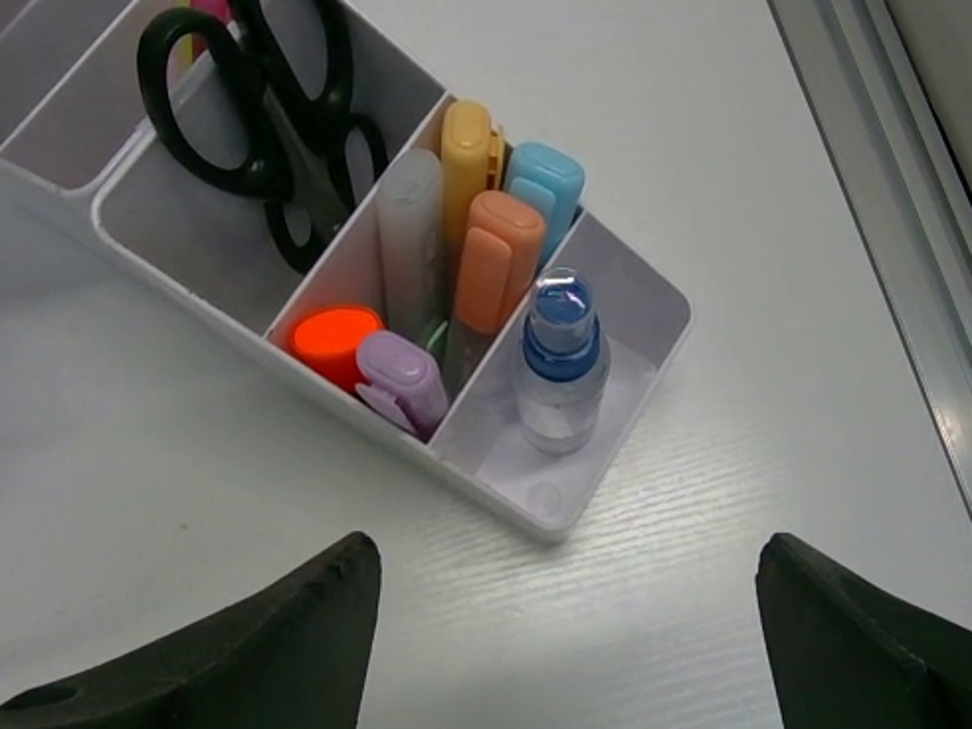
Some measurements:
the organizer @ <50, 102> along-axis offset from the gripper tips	14 cm
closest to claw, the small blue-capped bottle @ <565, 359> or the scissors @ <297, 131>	the small blue-capped bottle
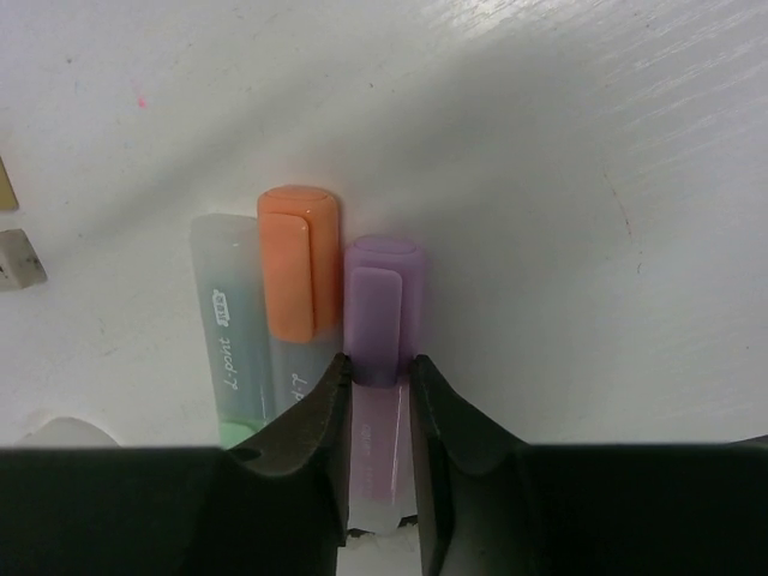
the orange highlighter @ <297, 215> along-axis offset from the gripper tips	2 cm
